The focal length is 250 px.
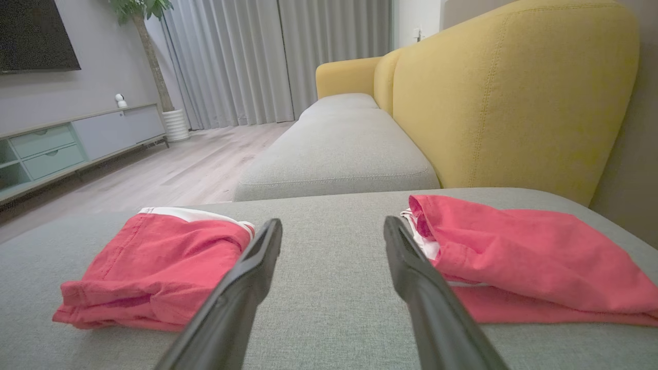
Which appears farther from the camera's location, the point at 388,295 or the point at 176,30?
the point at 176,30

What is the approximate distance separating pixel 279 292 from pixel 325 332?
65mm

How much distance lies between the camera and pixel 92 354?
0.695 feet

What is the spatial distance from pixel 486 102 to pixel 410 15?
230.9cm

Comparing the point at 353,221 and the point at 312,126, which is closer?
the point at 353,221

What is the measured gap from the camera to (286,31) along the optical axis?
3300 millimetres

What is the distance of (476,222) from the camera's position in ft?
0.92

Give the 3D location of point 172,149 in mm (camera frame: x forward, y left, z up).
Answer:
(2837, 1772, 637)

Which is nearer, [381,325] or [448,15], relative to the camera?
[381,325]

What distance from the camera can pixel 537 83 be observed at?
1.474ft

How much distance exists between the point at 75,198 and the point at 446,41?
7.844 ft

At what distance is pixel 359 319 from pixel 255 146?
2521 mm

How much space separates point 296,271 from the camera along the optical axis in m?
0.28

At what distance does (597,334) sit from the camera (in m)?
0.19

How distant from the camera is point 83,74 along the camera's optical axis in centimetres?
228.0

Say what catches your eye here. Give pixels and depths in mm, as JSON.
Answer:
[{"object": "folded garment", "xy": [154, 262], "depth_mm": 267}, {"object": "yellow backrest", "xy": [514, 103], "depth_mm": 471}]

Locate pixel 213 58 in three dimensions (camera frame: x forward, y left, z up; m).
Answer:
(3.493, 1.617, 2.056)

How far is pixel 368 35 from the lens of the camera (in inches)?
128.75
